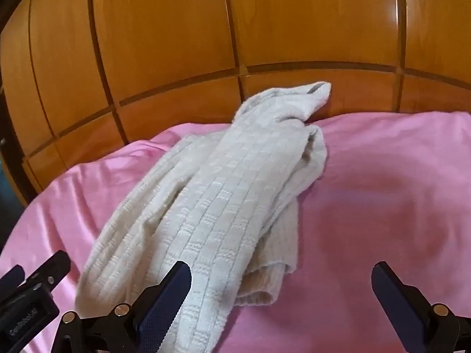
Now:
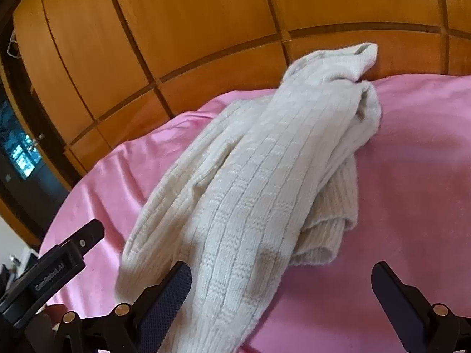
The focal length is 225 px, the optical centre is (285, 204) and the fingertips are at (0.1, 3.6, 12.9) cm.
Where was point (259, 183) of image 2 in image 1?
[205, 228]
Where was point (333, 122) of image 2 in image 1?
[279, 167]
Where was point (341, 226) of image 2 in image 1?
[281, 271]
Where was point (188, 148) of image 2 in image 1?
[140, 182]
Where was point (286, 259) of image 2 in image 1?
[231, 301]
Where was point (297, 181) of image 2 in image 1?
[240, 228]
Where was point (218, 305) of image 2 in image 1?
[171, 342]
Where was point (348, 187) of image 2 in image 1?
[288, 233]
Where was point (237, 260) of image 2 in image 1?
[186, 302]
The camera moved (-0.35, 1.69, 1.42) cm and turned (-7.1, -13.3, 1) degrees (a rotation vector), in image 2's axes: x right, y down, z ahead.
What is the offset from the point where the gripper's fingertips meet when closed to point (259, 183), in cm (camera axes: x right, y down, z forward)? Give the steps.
Match in image 1: (205, 228)
Lens distortion: too large to triangulate
Estimated depth ~ 20.2 cm
Right of the camera = (x - centre x) * depth / focal length = (259 - 285) * 20.2 / 225 = -2.3 cm
Down from the camera = (y - centre y) * depth / focal length = (183 - 204) * 20.2 / 225 = -1.9 cm
From the fingertips = (right, down, depth) - fingertips = (-2.3, -1.9, 20.2) - (0.1, 3.6, 12.9) = (-2.4, -5.5, 7.3) cm
Would the fingertips close on that exact spot? no
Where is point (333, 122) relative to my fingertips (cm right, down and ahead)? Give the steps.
Match in image 1: (279, 167)
Lens distortion: too large to triangulate
Estimated depth ~ 24.4 cm
Right of the camera ~ 5.7 cm
Down from the camera ~ -9.5 cm
From the fingertips = (right, down, depth) - fingertips = (5.7, -9.5, 24.4) - (0.1, 3.6, 12.9) = (5.6, -13.1, 11.5) cm
Would the fingertips close on that exact spot? no
